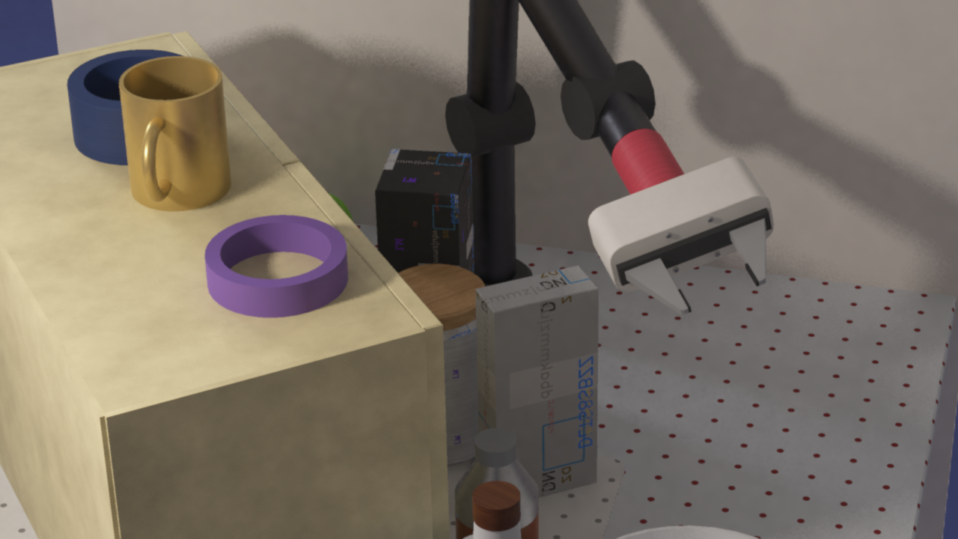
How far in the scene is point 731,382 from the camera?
6.438 feet

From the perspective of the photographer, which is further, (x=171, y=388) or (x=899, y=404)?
(x=899, y=404)

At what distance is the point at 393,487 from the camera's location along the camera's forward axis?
159.2cm

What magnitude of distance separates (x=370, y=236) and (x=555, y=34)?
1.269 feet

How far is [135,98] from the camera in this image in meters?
1.645

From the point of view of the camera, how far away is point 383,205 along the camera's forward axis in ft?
6.065

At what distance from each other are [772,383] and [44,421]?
63.9cm

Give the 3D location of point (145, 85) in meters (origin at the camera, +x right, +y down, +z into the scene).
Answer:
(-0.244, -0.135, 1.701)

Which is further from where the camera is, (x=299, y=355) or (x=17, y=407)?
(x=17, y=407)

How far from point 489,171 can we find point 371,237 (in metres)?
0.236

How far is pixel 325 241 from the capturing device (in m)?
1.606

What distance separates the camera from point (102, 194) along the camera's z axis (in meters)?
1.709

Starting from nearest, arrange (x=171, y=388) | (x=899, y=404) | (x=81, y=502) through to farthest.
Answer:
1. (x=171, y=388)
2. (x=81, y=502)
3. (x=899, y=404)

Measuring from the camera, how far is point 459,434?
6.048ft

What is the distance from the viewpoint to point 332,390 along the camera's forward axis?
60.22 inches

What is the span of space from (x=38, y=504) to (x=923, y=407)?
72.5 cm

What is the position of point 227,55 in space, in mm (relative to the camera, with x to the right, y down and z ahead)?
(-233, -198, 2145)
